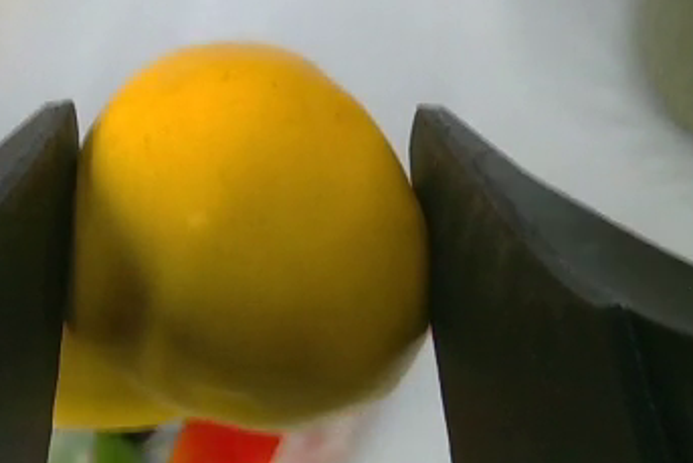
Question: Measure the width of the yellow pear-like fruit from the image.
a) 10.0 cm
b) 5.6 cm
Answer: b) 5.6 cm

